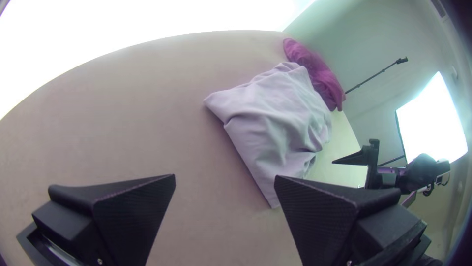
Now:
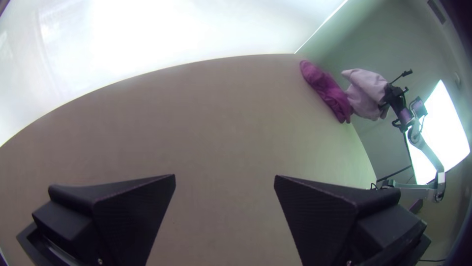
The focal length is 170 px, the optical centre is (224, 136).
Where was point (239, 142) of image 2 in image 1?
[191, 144]
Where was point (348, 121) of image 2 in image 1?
[339, 109]
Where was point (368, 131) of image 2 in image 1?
[358, 116]
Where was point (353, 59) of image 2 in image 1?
[344, 42]
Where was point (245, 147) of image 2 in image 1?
[200, 151]
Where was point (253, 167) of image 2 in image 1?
[211, 179]
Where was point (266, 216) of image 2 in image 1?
[229, 240]
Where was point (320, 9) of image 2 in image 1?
out of view
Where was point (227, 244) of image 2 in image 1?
out of view
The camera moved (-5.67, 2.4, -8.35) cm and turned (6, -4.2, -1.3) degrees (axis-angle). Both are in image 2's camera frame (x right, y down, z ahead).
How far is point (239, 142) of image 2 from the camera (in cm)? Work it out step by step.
In image 1: (191, 144)
Lens distortion: small
Without the rotation = (191, 144) rotated by (-6, 4.2, 1.3) degrees = (203, 161)
Disparity in x = 203 - 239 = -36 px
Pixels from centre = 203 - 224 = -21 px
Depth = (focal length * move right - pixels from centre * move ahead) / disparity = (170 * (-5.67) - (-21) * (-8.35)) / (-36) = (-963.9 - 175.35) / (-36) = -1139.25 / (-36) = 31.6 cm
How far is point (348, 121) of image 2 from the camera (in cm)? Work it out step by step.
In image 1: (339, 109)
Lens distortion: too large to triangulate
Estimated depth: about 55.0 cm
